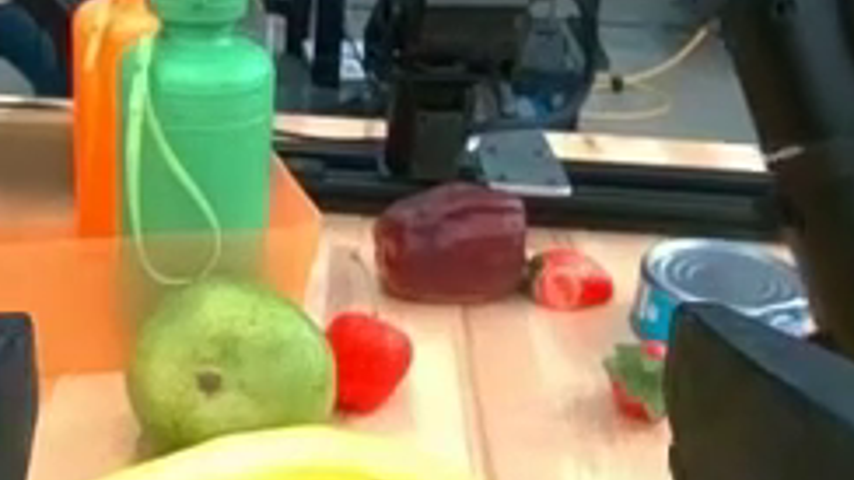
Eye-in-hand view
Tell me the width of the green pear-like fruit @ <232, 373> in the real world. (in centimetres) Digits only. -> 8
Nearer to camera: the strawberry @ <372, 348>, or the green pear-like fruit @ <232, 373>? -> green pear-like fruit
